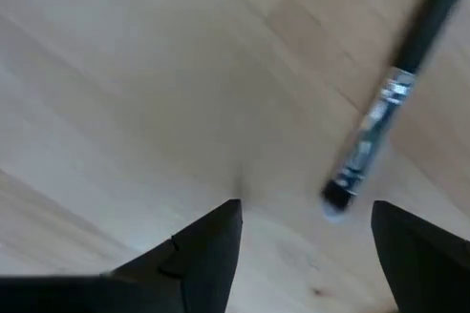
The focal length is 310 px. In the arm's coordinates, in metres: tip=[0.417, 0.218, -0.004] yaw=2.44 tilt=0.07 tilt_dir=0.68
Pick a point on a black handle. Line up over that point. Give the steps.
Black handle: at (430, 15)
Spot straight below the gripper: (310, 205)
Gap right in the picture ≈ 0.030 m
Gap up in the picture ≈ 0.063 m
Picture right, in the arm's axes = (cos(yaw), sin(yaw)) = (cos(2.44), sin(2.44)) = (-0.764, 0.645)
Picture up, in the arm's axes = (-sin(yaw), cos(yaw)) = (-0.645, -0.764)
Move = gap right × picture right + gap up × picture up = 0.030 × (-0.764, 0.645) + 0.063 × (-0.645, -0.764) = (-0.064, -0.029) m
Target = tip + move = (0.417, 0.218) + (-0.064, -0.029) = (0.353, 0.189) m
Distance to move = √((-0.064)² + (-0.029)²) = 0.070 m
Lined up before the move (within 0.02 m)? 0.070 ≥ 0.02, so no
